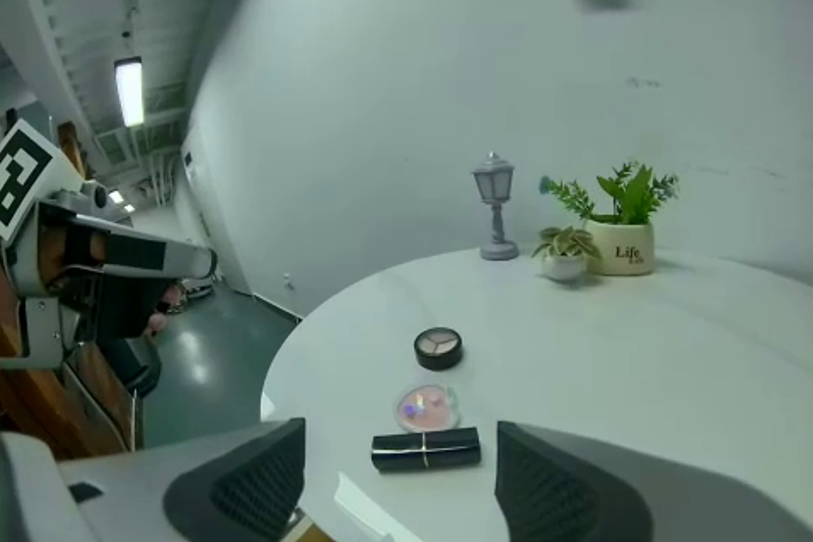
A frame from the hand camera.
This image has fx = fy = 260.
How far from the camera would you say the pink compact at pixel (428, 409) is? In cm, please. 20.5 cm
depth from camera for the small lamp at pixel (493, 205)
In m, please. 0.449 m
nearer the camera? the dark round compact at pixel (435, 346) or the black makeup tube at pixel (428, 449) the black makeup tube
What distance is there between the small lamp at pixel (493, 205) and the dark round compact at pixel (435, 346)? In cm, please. 32.7 cm
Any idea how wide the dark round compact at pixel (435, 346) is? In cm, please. 4.7 cm
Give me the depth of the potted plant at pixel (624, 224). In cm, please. 31.6 cm
